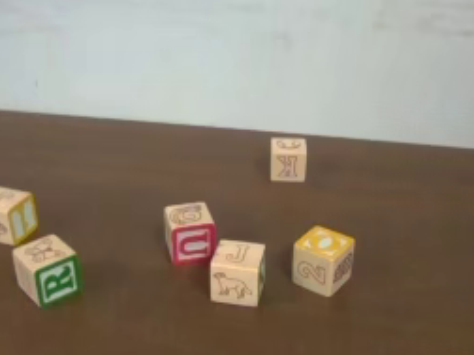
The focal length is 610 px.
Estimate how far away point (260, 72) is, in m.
0.604
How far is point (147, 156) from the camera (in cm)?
57.7
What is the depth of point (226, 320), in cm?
37.5
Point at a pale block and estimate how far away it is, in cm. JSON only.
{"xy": [239, 262], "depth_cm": 37.7}
